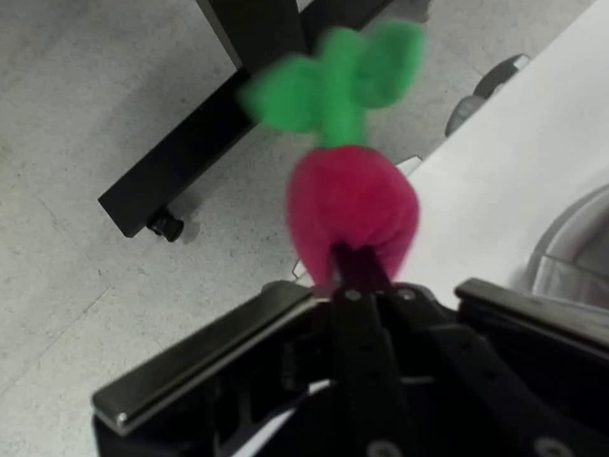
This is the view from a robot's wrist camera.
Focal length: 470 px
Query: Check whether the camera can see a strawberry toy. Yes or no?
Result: yes
